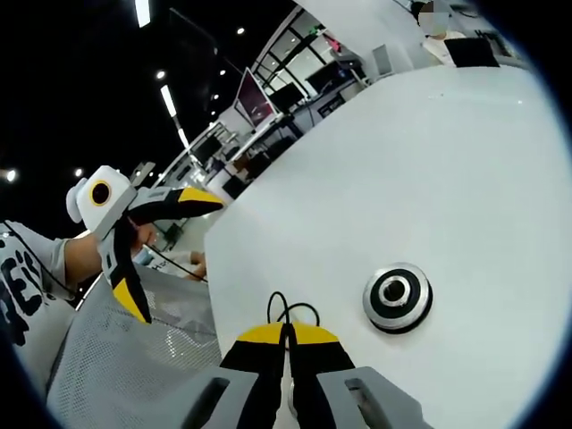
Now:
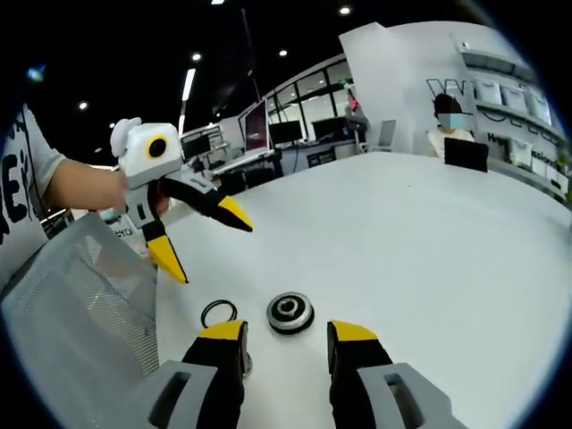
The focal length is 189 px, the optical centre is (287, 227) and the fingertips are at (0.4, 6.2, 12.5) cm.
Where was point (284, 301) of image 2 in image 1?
[387, 283]
